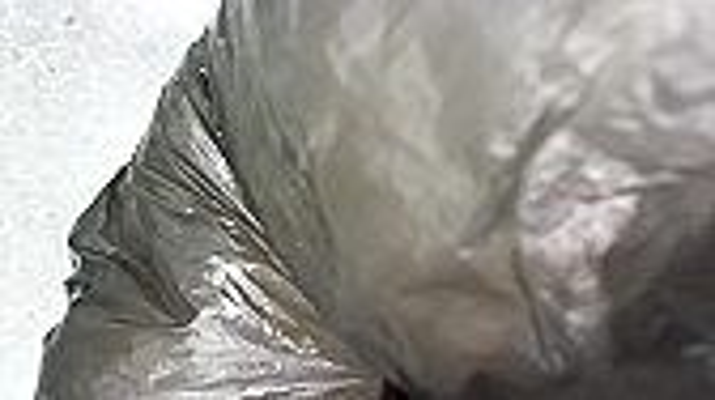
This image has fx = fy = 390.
<question>Measure the straight-line distance from point column 27, row 176 to point column 6, row 265. I need it in m.</question>
<answer>About 0.140 m</answer>
<question>How far apart, point to point, are point column 57, row 219 and point column 2, row 134? I need it in m.</question>
<answer>About 0.142 m</answer>
<question>Say the depth of point column 36, row 44. I need it in m.</question>
<answer>About 0.563 m</answer>
<question>Using depth, how far is point column 19, row 82 from point column 134, row 27? I need it in m.</question>
<answer>About 0.180 m</answer>
<question>Guess how far point column 134, row 27 is from the lens. I need it in m.</question>
<answer>About 0.596 m</answer>
